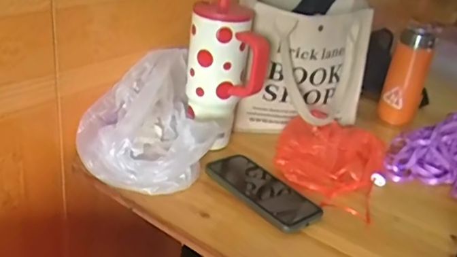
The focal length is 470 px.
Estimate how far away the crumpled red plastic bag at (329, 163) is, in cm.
71.4
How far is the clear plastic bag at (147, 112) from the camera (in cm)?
66.1
